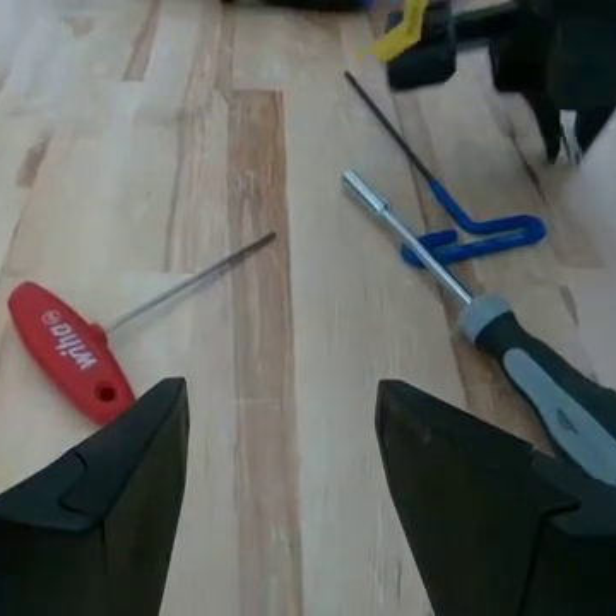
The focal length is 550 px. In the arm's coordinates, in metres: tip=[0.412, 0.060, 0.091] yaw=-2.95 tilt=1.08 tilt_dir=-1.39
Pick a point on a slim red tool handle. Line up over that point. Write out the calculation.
Slim red tool handle: pixel (64, 341)
Where the gripper would land: (260, 555)
Error right in the picture ≈ -0.075 m
Error up in the picture ≈ 0.072 m
Picture right, in the arm's axes = (cos(yaw), sin(yaw)) = (cos(-2.95), sin(-2.95)) = (-0.982, -0.190)
Picture up, in the arm's axes = (-sin(yaw), cos(yaw)) = (0.190, -0.982)
Move = error right × picture right + error up × picture up = -0.075 × (-0.982, -0.190) + 0.072 × (0.190, -0.982) = (0.087, -0.056) m
Target = tip + move = (0.412, 0.060) + (0.087, -0.056) = (0.499, 0.004) m
Length of the move = √(0.087² + (-0.056)²) = 0.103 m
Already lined up (within 0.02 m)? 0.103 ≥ 0.02, so no
